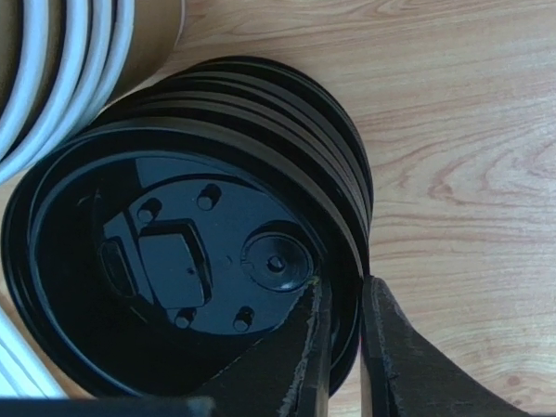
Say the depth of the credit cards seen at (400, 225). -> I'd need a view that shows the credit cards, and this one doesn't.
What's the z-distance of the top lid seen at (168, 254) from the camera? -> 16.2 cm.
